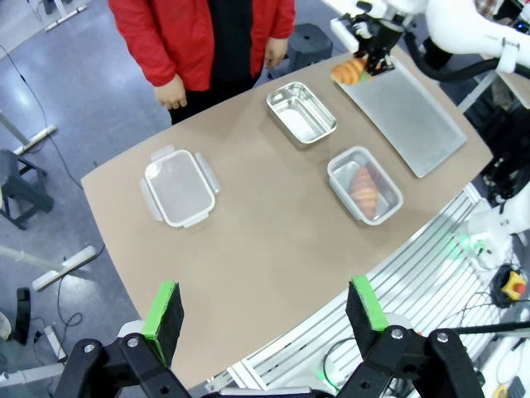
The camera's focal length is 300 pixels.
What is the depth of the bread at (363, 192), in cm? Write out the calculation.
Physical size ≈ 11.4 cm
Edge pixels: (355, 174), (374, 214)
Size in the image = √((374 - 355)² + (214 - 174)²) = 44 px
Depth = focal length × physical size / size in the image = 300 × 11.4 / 44 = 77.7 cm
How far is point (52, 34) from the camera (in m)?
2.100
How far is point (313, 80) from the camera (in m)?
0.879
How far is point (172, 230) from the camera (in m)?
0.685
